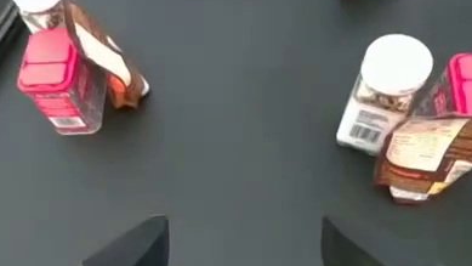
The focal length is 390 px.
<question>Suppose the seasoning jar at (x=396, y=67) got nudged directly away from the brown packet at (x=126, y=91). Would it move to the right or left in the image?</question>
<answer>right</answer>
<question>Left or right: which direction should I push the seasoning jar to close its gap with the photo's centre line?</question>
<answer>left</answer>
